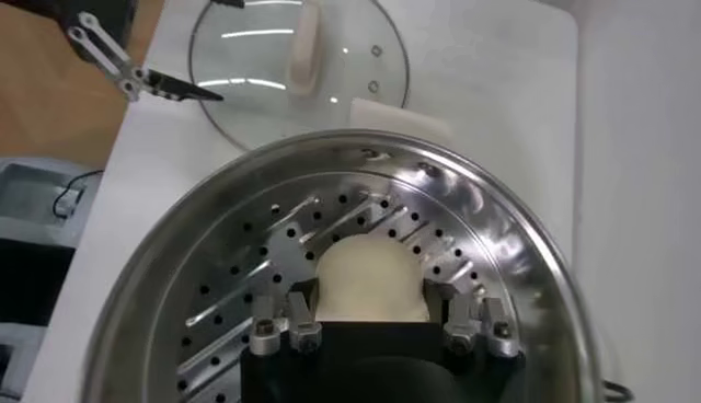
- How much distance separates the camera from the perforated tray at (x=274, y=246)?
A) 3.2 cm
B) 6.5 cm
C) 13.3 cm
D) 27.2 cm
- D
- So how far away from us is point (x=306, y=137) in this picture?
A) 22.4 cm
B) 10.5 cm
C) 4.9 cm
- A
- Give the depth of point (x=29, y=88) relative to the camera.
A) 65.7 cm
B) 192.2 cm
C) 112.4 cm
- C
- What's the camera's distance to point (x=638, y=386)?
A) 18.9 cm
B) 37.2 cm
C) 9.6 cm
- B
- Find the real distance, not the image one, between the perforated tray at (x=274, y=246) and point (x=134, y=242).
A) 11.4 cm
B) 21.7 cm
C) 41.2 cm
- B
- Estimate the real-world distance between point (x=604, y=157) and point (x=29, y=88).
A) 152.2 cm
B) 309.1 cm
- A
- Which one is closer to the lens, point (x=627, y=265) or point (x=604, y=157), in this image?
A) point (x=627, y=265)
B) point (x=604, y=157)
- A
